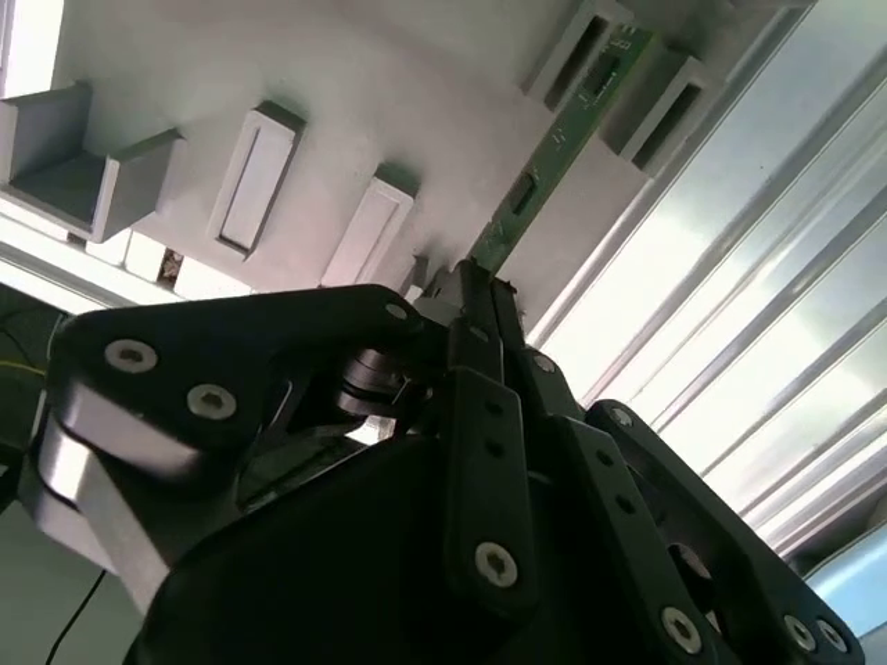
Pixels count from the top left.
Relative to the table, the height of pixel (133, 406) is 16 centimetres.
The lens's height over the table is 21 centimetres.
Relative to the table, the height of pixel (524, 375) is 11 centimetres.
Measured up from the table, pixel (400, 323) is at 11 centimetres.
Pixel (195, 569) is 17 centimetres above the table.
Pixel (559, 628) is 17 centimetres above the table.
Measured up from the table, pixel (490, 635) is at 17 centimetres.
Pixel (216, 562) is 17 centimetres above the table.
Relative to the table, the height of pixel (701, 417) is 0 centimetres.
